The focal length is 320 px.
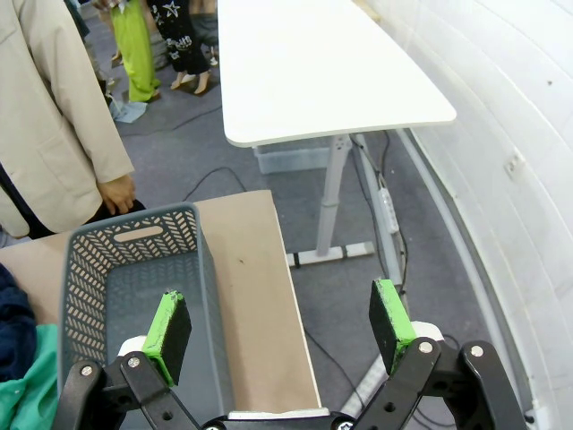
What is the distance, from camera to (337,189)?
106.3 cm

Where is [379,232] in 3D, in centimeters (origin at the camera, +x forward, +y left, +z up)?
(157.7, -45.3, -4.8)

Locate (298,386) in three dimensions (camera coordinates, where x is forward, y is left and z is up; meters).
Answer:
(0.422, -0.016, -0.231)

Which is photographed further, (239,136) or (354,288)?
(354,288)

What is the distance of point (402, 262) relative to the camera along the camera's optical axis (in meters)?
1.482

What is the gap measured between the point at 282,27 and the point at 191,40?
1.396 m

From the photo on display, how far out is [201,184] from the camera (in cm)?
178.2

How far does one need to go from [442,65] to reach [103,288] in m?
1.687

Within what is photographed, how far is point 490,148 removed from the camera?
1202 mm

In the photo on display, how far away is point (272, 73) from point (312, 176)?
38.59 inches

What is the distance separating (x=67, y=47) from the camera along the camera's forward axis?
0.441m

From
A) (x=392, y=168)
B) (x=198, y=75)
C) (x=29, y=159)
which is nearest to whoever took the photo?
(x=29, y=159)

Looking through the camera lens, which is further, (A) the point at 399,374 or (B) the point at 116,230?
(B) the point at 116,230

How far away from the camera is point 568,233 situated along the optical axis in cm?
82.5

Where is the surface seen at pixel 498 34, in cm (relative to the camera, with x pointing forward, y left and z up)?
(93.8, -83.1, 74.2)

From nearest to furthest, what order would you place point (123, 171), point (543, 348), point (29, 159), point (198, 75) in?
point (29, 159) < point (123, 171) < point (543, 348) < point (198, 75)

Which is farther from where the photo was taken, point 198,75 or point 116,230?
point 198,75

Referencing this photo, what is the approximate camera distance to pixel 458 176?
1497mm

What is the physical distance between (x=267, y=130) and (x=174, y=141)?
4.887 ft

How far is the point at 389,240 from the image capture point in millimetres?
1541

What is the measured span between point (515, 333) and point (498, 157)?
2.563 ft

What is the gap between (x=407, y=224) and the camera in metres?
1.603

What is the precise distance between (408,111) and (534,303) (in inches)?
38.00
